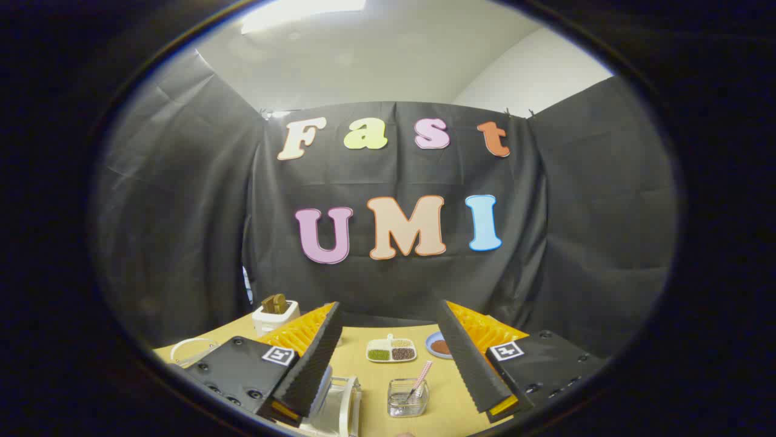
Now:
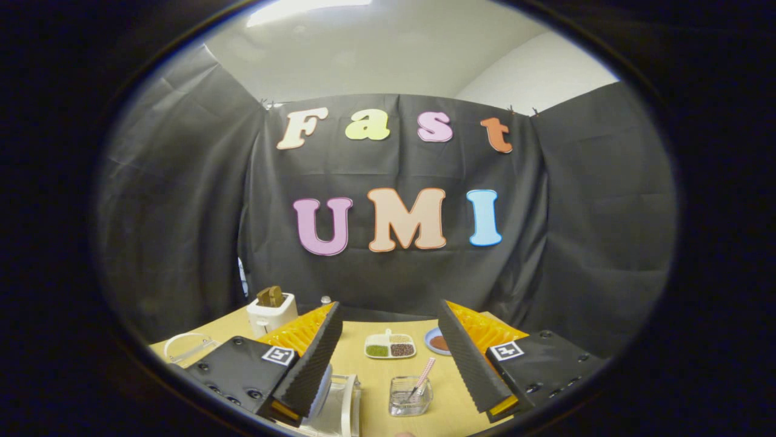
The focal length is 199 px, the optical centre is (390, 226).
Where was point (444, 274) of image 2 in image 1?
[445, 280]
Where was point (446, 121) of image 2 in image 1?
[443, 128]
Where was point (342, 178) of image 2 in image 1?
[342, 188]
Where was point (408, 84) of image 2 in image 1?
[407, 88]
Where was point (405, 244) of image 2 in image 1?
[405, 251]
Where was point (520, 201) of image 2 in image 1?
[519, 205]
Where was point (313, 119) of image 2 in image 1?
[311, 129]
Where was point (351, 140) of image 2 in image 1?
[350, 150]
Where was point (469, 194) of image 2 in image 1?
[468, 200]
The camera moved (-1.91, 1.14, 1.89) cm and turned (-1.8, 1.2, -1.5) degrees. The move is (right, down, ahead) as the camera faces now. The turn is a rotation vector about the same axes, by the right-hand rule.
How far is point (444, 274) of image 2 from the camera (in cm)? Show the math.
In image 1: (445, 280)
Lens distortion: too large to triangulate
Depth by eye: about 89.0 cm
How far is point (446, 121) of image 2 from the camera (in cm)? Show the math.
In image 1: (443, 128)
Lens distortion: too large to triangulate
Depth by eye: about 98.0 cm
